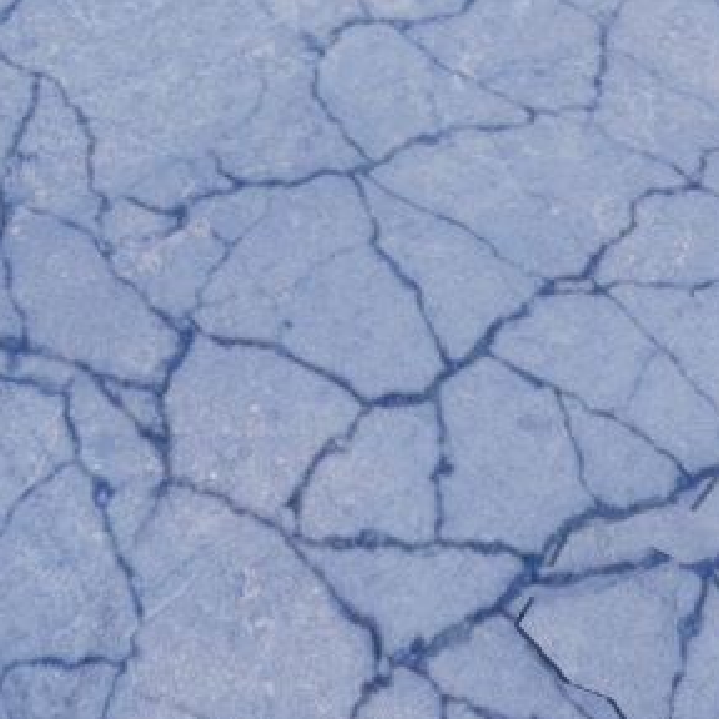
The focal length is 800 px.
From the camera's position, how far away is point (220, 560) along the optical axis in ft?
9.29

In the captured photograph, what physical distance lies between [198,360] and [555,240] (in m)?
1.64

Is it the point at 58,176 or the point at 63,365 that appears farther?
the point at 58,176

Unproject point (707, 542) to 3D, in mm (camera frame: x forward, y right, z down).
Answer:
(3100, 1184, 591)

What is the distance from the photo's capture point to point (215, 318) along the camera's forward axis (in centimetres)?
319

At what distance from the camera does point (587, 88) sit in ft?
13.1

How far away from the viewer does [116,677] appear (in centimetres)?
265

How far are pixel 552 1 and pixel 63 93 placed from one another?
2.70 metres

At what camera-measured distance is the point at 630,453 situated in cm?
321

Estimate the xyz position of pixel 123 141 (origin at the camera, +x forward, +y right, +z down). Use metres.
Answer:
(3.48, -1.09, -1.01)

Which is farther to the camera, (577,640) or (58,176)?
(58,176)

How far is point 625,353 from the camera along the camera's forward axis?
133 inches

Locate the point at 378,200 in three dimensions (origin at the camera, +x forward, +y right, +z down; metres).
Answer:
(3.54, 0.08, -0.72)

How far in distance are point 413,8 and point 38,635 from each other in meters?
3.38

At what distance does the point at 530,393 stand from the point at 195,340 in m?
1.31

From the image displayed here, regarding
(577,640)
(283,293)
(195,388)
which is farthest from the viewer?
(283,293)

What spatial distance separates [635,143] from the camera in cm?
388

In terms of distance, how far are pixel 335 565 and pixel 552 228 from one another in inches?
68.1

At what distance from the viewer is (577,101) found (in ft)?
13.0

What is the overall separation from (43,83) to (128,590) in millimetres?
2341

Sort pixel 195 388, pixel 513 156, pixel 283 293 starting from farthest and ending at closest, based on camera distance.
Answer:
1. pixel 513 156
2. pixel 283 293
3. pixel 195 388

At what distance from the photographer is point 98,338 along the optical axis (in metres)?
3.08

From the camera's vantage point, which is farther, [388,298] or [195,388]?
[388,298]
